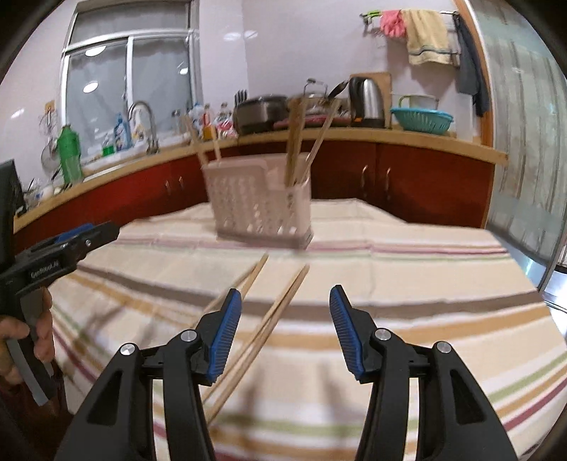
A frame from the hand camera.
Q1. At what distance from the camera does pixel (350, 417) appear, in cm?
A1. Depth: 12.6 cm.

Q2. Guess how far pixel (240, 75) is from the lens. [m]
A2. 1.438 m from the camera.

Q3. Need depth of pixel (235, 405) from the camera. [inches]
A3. Approximately 5.7 in.

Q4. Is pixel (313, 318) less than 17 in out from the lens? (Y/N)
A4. Y

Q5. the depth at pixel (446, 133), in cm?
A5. It's 69.1 cm away.

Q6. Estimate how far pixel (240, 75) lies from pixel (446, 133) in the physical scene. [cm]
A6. Around 162.3 cm.

